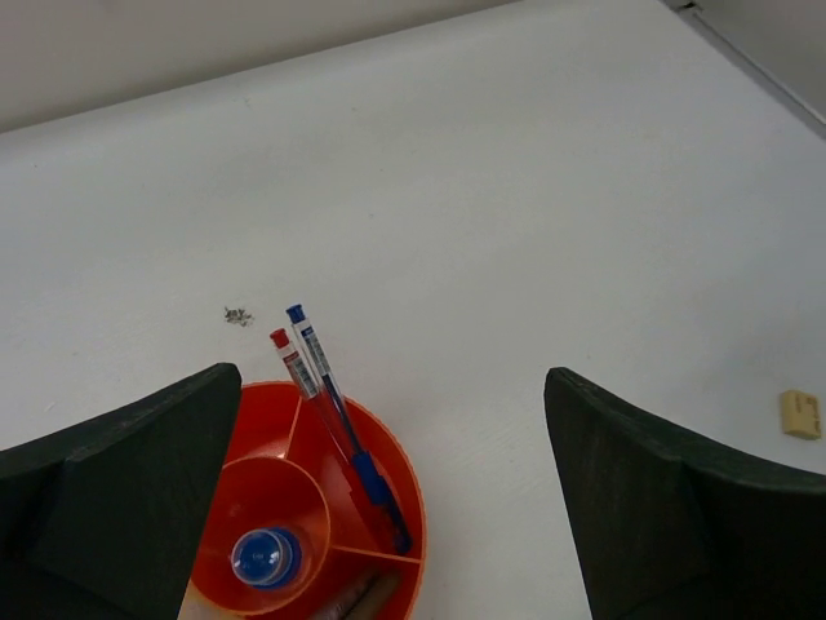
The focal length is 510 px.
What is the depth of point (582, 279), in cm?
42.0
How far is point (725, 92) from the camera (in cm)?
55.0
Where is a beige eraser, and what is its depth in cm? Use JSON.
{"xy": [798, 407], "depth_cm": 37.1}
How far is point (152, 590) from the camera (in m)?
0.101
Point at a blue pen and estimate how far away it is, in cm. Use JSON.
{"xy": [377, 487], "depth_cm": 26.0}
